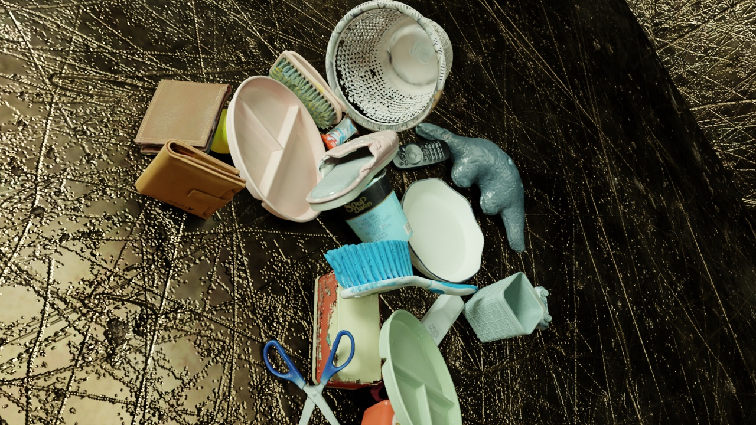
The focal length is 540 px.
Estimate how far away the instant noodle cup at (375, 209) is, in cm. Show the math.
Edges: (377, 174), (406, 241)
Physical span ~ 12.1 cm
Apparent span = sqrt((406 - 377)**2 + (241 - 174)**2) = 73 px
Distance from the camera = focal length * physical span / apparent span = 540 * 12.1 / 73 = 89.5 cm
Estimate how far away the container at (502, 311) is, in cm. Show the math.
Edges: (471, 327), (548, 292)
Physical span ~ 15.5 cm
Apparent span = sqrt((548 - 471)**2 + (327 - 292)**2) = 85 px
Distance from the camera = focal length * physical span / apparent span = 540 * 15.5 / 85 = 98.5 cm
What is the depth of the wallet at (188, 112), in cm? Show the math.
Edges: (140, 151), (229, 85)
Physical span ~ 15.3 cm
Apparent span = sqrt((229 - 140)**2 + (151 - 85)**2) = 111 px
Distance from the camera = focal length * physical span / apparent span = 540 * 15.3 / 111 = 74.4 cm
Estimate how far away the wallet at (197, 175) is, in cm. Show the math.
Edges: (151, 162), (230, 201)
Physical span ~ 11.3 cm
Apparent span = sqrt((230 - 151)**2 + (201 - 162)**2) = 88 px
Distance from the camera = focal length * physical span / apparent span = 540 * 11.3 / 88 = 69.3 cm
